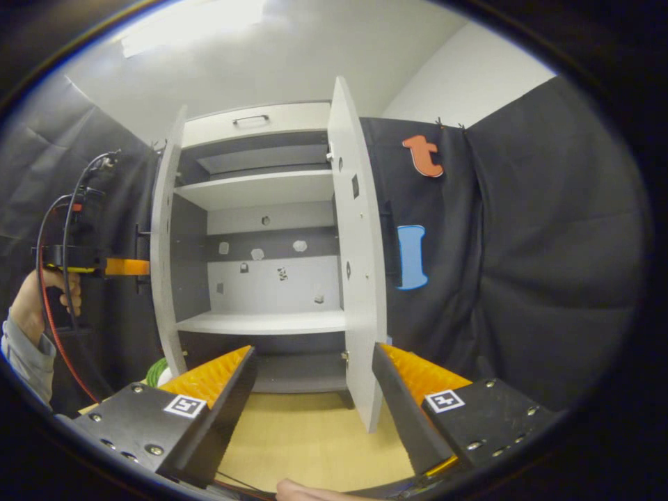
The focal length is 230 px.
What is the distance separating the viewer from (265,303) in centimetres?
78.7

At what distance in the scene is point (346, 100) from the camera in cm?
31.6

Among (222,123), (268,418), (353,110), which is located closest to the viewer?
(353,110)

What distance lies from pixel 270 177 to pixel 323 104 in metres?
0.368

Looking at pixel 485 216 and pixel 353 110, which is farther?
pixel 485 216

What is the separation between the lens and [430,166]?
3.248 ft

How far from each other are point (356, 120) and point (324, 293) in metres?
0.668

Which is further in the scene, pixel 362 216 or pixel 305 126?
pixel 305 126

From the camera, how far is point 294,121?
569 mm

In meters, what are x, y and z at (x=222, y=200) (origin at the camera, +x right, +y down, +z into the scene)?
(-0.366, -0.194, 0.655)

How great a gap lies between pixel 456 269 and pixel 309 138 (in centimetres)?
88.3

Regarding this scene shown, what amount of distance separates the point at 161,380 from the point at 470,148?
5.686 ft

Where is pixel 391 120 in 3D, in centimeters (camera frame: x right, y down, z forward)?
(34.5, -83.2, 103.1)

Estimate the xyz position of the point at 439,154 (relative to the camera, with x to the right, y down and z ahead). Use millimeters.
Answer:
(584, -589, 1010)

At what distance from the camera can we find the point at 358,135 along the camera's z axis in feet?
0.998

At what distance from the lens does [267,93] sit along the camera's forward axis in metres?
1.649

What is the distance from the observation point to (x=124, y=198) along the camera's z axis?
640 millimetres

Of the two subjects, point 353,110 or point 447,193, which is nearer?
point 353,110

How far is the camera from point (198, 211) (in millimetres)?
692

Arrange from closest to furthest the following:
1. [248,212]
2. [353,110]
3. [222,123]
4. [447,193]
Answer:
[353,110] → [222,123] → [248,212] → [447,193]

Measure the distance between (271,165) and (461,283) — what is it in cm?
103.7

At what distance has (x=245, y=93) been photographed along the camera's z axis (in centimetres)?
156.4

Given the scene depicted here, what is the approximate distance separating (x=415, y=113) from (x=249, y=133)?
1.785 m
